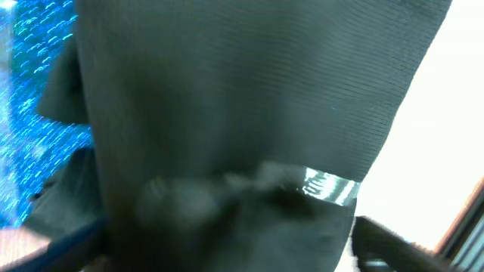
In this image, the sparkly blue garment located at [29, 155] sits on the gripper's left.
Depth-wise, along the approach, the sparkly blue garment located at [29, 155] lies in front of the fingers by 7.3 cm.
